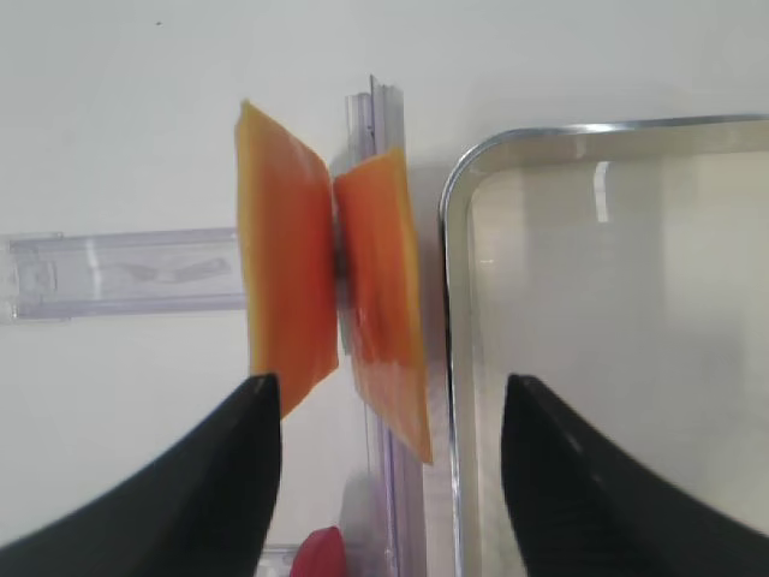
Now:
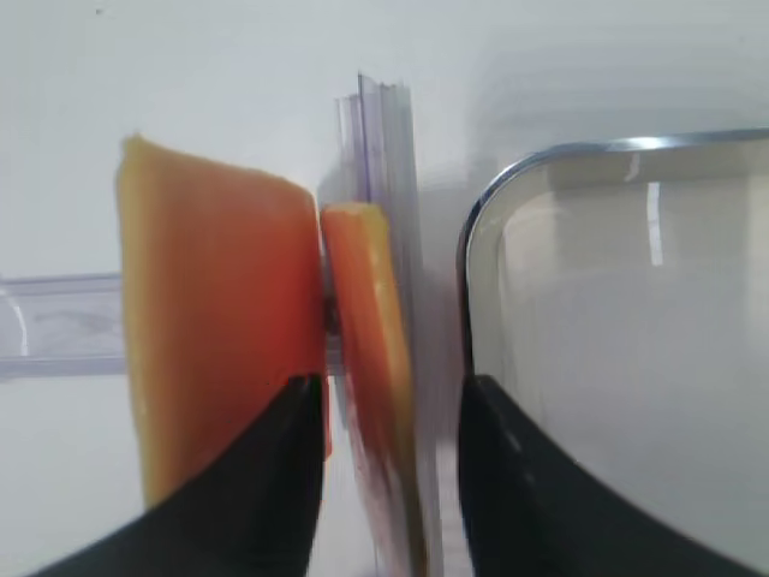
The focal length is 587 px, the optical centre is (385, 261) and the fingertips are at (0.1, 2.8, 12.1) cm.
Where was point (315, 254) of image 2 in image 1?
[329, 214]
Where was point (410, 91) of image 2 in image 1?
[403, 94]
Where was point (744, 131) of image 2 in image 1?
[671, 120]
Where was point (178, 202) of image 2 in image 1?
[269, 155]
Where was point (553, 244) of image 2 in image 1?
[514, 208]
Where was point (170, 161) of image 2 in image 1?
[265, 123]
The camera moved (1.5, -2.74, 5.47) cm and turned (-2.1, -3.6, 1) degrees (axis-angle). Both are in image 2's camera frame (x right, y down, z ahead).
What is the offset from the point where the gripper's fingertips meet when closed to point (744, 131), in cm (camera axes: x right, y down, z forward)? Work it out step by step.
Match in image 1: (671, 120)
Lens distortion: small
Corrected for the turn = (671, 120) rotated by (2.1, 3.6, -1) degrees = (718, 86)
Disparity in y = 86 - 131 = -45 px
Pixels from centre = 86 - 261 = -175 px
Depth = (focal length * move down - pixels from centre * move ahead) / disparity = (587 * (-2.74) - (-175) * 5.47) / (-45) = (-1608.38 - (-957.25)) / (-45) = -651.13 / (-45) = 14.5 cm
Right of the camera: about 8.7 cm
Down from the camera: about -3.2 cm
Offset = (right, down, depth) - fingertips = (8.7, -3.2, 14.5) - (0.1, 2.8, 12.1) = (8.6, -6.0, 2.4) cm
Between the fingers? no
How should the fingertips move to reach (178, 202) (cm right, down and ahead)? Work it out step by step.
Match in image 1: (269, 155)
Lens distortion: small
Corrected for the turn = (269, 155) rotated by (2.1, 3.6, -1) degrees = (304, 136)
Disparity in x = 304 - 178 = 126 px
Pixels from centre = 304 - 385 = -81 px
Depth = (focal length * move right - pixels from centre * move ahead) / disparity = (587 * 1.5 - (-81) * 5.47) / 126 = (880.5 - (-443.07)) / 126 = 1323.57 / 126 = 10.5 cm
Right of the camera = (x - centre x) * depth / focal length = (178 - 385) * 10.5 / 587 = -3.7 cm
Down from the camera = (y - centre y) * depth / focal length = (202 - 261) * 10.5 / 587 = -1.1 cm
Offset = (right, down, depth) - fingertips = (-3.7, -1.1, 10.5) - (0.1, 2.8, 12.1) = (-3.8, -3.9, -1.6) cm
Between the fingers? no
